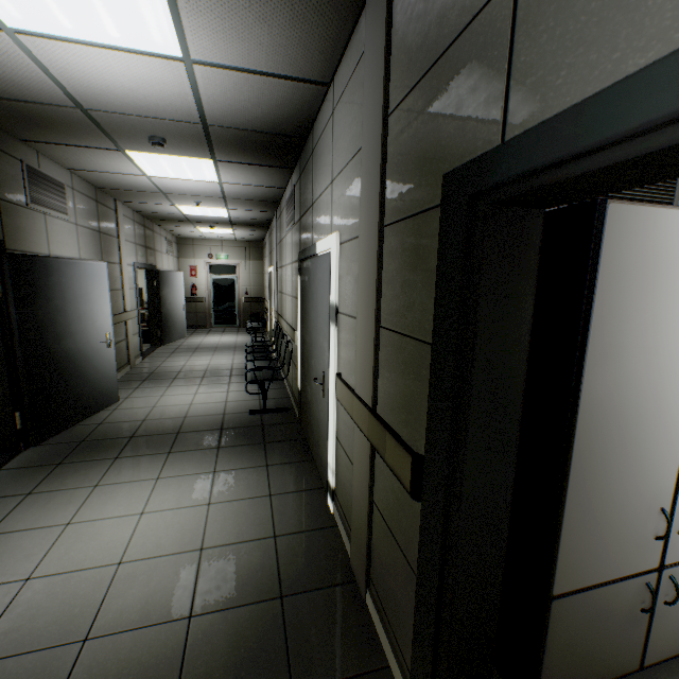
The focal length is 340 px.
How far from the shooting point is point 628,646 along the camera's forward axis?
152cm

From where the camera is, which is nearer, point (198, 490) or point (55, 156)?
point (198, 490)

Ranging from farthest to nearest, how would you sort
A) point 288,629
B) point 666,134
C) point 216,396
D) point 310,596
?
point 216,396 → point 310,596 → point 288,629 → point 666,134

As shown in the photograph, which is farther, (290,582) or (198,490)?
(198,490)

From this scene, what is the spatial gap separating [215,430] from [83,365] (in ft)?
6.25

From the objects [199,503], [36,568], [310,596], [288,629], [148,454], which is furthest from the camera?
[148,454]

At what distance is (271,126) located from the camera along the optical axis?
3.24m

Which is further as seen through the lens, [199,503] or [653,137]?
[199,503]

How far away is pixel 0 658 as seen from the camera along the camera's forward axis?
1659mm

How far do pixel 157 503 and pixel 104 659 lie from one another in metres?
1.23

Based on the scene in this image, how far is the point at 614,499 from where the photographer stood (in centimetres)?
133

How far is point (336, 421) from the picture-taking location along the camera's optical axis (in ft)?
8.68

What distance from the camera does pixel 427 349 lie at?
1.28 m

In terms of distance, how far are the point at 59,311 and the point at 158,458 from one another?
2.12 metres

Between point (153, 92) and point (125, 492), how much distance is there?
332cm

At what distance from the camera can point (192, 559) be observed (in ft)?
7.43

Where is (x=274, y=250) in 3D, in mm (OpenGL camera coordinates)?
(-1553, 2108, -8078)

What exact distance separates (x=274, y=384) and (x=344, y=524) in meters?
3.87

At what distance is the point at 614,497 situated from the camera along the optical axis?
1330mm

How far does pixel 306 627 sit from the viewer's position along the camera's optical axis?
6.02 feet

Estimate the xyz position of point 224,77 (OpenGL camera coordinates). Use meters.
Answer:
(-0.84, 1.90, -2.47)

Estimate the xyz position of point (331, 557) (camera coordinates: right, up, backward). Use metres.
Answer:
(-0.05, -1.48, -2.30)

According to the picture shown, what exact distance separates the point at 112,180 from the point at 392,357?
5690 mm
